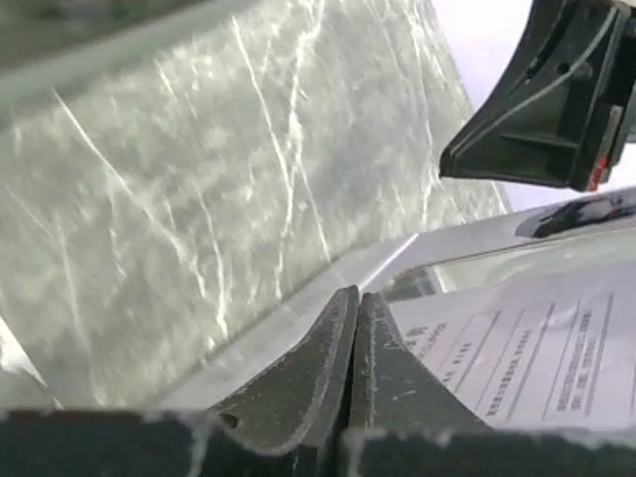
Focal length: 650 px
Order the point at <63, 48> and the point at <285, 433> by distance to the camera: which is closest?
The point at <285, 433>
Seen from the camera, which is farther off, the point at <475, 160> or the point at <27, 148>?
The point at <475, 160>
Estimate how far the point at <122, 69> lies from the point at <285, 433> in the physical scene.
27.6 centimeters
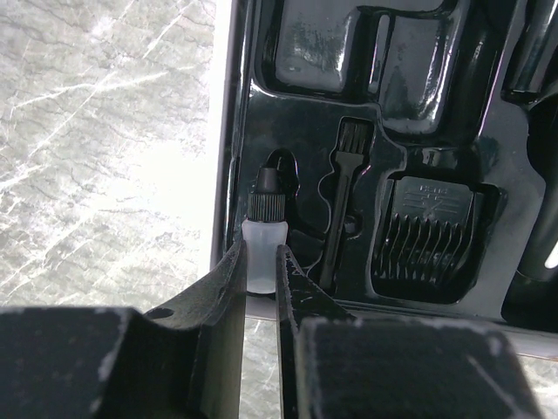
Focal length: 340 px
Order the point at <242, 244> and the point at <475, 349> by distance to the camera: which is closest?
The point at <475, 349>
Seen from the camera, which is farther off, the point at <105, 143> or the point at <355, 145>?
The point at <105, 143>
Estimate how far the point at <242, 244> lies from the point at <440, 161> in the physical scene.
9.7 centimeters
